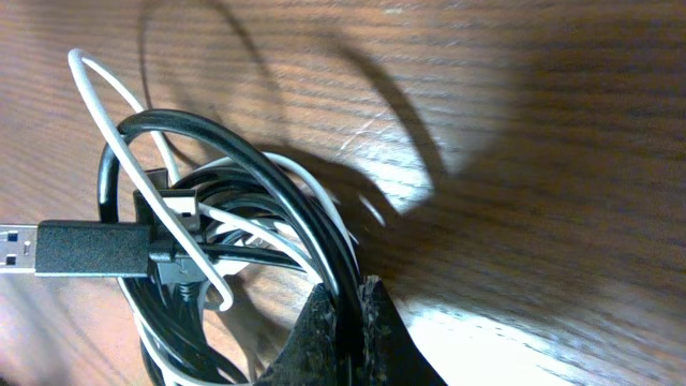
| foreground pick, point [240, 282] vs point [487, 252] | point [487, 252] |
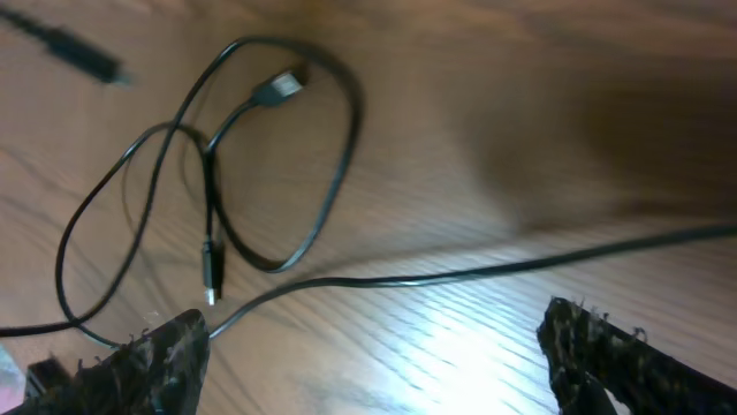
| foreground pick, point [68, 340] vs point [609, 111] | point [609, 111] |
